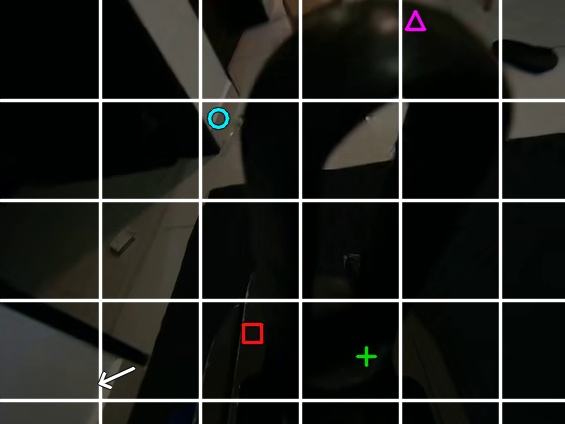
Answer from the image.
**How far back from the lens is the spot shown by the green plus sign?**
71 millimetres

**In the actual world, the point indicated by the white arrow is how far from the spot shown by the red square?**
787 millimetres

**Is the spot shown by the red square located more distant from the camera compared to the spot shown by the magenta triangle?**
yep

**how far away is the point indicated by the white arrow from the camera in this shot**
704 millimetres

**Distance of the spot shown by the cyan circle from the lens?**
1235 millimetres

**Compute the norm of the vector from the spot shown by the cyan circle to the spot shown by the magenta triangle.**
1248 millimetres

